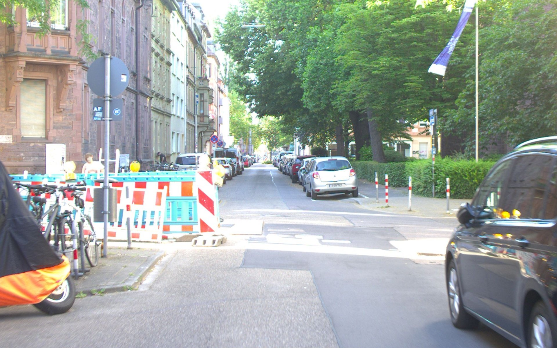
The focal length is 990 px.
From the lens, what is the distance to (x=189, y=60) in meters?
75.1

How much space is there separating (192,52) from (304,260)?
66.2 meters

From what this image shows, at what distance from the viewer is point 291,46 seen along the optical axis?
65.0 m

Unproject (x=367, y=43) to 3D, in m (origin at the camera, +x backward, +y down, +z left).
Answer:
(-42.89, -5.43, -3.92)

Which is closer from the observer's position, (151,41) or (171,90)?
(151,41)

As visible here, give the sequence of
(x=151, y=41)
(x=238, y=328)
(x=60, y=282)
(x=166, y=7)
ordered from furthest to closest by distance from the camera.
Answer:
(x=166, y=7), (x=151, y=41), (x=60, y=282), (x=238, y=328)

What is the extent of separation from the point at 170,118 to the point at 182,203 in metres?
46.1

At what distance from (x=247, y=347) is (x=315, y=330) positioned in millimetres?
945

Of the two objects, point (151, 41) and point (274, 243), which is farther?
point (151, 41)

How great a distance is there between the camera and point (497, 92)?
35069mm

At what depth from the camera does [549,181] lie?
6.53 m

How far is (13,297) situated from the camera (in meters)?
9.12

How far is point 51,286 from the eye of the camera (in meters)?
9.35

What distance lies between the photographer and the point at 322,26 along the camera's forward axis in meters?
48.9

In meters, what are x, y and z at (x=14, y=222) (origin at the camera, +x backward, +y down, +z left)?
(-9.17, 0.48, 2.42)

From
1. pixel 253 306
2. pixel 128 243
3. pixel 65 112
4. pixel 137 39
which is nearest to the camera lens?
pixel 253 306

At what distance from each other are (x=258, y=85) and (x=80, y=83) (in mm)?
42490

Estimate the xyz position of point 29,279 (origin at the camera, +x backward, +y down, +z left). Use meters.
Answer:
(-9.19, 1.00, 2.29)

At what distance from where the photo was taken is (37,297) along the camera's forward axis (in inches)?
364

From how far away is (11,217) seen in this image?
9.12m

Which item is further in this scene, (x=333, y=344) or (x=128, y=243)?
(x=128, y=243)

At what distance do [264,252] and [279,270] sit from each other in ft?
7.55

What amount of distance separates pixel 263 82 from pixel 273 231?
5691 centimetres
